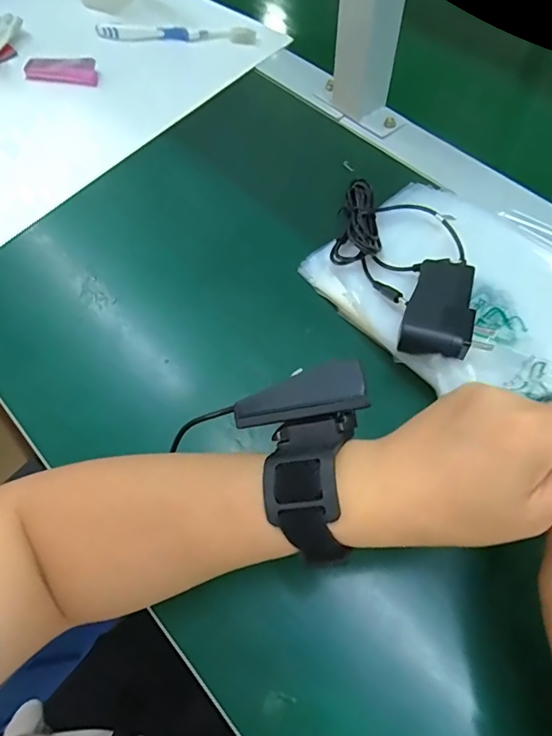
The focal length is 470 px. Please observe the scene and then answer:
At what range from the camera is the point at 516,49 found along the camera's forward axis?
2.319 ft

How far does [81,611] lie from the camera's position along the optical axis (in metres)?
0.247

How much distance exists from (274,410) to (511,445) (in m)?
0.111

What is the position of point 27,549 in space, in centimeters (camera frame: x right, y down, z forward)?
(-12.3, 8.9, 23.2)

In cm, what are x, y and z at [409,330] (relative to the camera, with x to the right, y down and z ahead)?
(8.8, -2.5, 31.2)

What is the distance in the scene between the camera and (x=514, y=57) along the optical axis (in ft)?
2.334

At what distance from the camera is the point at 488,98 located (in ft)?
2.438

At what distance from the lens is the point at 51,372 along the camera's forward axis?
511 mm

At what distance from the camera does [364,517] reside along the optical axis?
204 mm

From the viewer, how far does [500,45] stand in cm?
70.7

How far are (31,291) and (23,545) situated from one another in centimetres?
29.6

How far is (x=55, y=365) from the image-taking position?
510 millimetres

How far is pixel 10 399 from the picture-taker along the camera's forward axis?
50.0 cm

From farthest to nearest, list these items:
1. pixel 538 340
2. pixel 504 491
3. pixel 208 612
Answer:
pixel 538 340 → pixel 208 612 → pixel 504 491

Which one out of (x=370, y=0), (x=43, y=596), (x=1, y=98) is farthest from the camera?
(x=1, y=98)

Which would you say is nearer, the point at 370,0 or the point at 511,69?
the point at 370,0

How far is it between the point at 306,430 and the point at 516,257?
0.252m

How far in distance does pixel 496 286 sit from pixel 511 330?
0.039 meters

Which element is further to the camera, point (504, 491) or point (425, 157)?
point (425, 157)

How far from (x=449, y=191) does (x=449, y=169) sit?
0.031m

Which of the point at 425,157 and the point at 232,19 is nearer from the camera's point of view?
the point at 425,157

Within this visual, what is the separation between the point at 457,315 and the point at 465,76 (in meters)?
0.620

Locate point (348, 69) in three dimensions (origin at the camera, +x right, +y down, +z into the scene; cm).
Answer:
(7.0, -28.6, 45.0)
